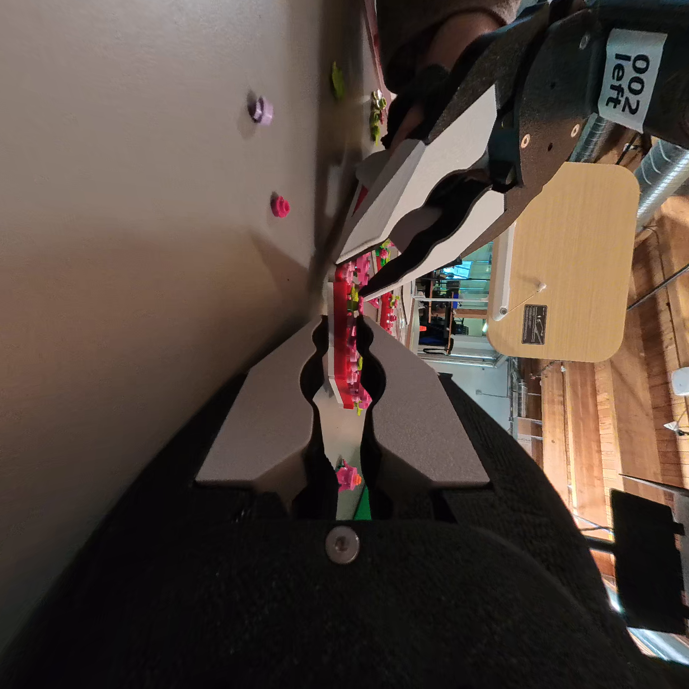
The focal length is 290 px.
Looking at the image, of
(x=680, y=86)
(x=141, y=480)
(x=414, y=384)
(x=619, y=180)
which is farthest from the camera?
(x=619, y=180)

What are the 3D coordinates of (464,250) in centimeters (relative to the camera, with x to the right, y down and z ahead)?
(7.4, -5.8, 17.8)

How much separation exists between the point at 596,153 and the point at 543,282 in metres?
6.241

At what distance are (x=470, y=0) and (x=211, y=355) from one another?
233 mm

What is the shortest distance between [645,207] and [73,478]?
4396mm

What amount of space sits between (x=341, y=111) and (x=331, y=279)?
103 millimetres

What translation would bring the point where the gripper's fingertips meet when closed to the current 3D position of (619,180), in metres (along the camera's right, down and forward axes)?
(0.474, -0.270, 0.346)

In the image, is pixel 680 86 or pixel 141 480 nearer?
pixel 141 480

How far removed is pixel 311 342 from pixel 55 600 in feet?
0.281

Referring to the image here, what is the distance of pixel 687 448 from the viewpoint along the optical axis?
307.1cm

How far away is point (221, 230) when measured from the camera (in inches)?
3.44

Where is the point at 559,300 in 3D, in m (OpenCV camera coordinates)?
(0.381, -0.077, 0.511)

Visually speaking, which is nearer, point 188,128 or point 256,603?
point 256,603

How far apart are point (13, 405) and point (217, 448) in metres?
0.037

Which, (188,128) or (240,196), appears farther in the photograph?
(240,196)

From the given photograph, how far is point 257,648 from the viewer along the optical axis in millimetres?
40

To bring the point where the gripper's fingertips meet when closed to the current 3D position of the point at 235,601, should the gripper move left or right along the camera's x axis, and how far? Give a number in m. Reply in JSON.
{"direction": "left", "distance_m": 0.016}

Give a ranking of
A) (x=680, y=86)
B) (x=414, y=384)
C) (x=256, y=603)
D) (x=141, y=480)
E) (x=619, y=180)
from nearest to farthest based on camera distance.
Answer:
1. (x=256, y=603)
2. (x=141, y=480)
3. (x=414, y=384)
4. (x=680, y=86)
5. (x=619, y=180)

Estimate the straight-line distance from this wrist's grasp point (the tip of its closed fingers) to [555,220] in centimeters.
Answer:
54.8

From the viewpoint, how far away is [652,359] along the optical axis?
12.035 ft

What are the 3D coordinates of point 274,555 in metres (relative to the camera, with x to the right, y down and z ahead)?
(-0.012, 0.036, 0.049)

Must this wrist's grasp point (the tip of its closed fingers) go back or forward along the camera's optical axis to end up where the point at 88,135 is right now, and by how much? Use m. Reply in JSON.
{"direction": "back", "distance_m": 0.100}

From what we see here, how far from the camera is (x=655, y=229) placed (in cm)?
376.0

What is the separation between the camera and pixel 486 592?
0.146 feet

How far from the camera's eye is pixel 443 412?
0.081 meters

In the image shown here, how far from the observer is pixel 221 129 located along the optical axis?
0.084 meters

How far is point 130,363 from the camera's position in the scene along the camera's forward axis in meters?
0.064
